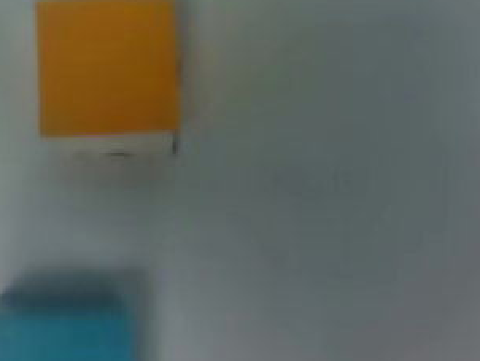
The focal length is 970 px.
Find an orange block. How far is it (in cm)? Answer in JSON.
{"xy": [105, 65], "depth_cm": 27.6}
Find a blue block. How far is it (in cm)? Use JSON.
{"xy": [61, 358], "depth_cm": 26.8}
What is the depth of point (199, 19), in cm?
32.1
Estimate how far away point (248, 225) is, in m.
0.313
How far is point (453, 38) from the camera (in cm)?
32.7
